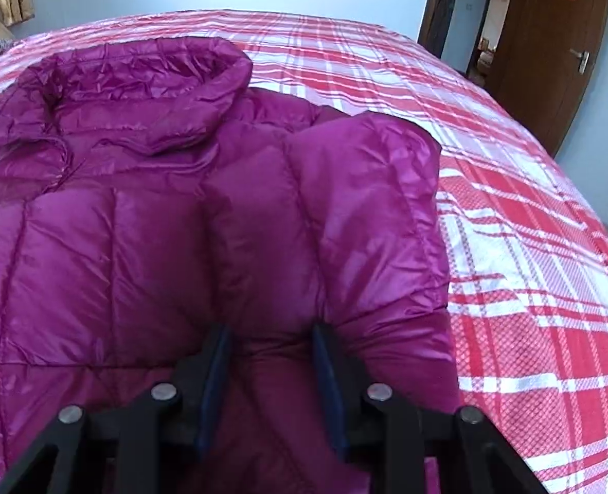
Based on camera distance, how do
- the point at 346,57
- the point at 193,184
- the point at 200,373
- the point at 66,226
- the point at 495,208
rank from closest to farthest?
the point at 200,373, the point at 66,226, the point at 193,184, the point at 495,208, the point at 346,57

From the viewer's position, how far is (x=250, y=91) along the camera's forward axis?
0.727 feet

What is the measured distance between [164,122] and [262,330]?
0.130 m

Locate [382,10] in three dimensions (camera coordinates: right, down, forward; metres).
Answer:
(0.542, -1.464, 1.517)

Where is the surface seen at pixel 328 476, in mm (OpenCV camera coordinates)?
(10, 71, 79)

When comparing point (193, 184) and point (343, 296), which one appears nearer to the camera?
point (343, 296)

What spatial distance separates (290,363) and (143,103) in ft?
0.745

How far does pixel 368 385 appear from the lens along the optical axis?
79 mm

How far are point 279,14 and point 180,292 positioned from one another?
1058mm

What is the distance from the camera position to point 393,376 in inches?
3.92

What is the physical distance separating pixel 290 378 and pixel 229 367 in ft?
0.072

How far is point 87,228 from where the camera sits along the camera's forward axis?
0.355ft

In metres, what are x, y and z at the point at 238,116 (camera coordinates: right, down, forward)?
(-0.042, -0.087, 0.193)

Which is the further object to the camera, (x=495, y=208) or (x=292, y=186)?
(x=495, y=208)

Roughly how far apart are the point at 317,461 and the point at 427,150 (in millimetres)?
131

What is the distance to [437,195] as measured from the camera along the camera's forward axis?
199 millimetres

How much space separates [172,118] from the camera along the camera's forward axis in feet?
0.518

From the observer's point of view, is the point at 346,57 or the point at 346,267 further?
the point at 346,57

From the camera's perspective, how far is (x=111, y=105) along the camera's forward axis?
20.9cm

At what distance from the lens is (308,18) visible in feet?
2.587

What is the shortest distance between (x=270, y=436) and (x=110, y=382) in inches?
2.28

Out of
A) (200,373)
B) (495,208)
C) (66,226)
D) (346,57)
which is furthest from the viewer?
(346,57)

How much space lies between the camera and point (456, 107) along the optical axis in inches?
14.13
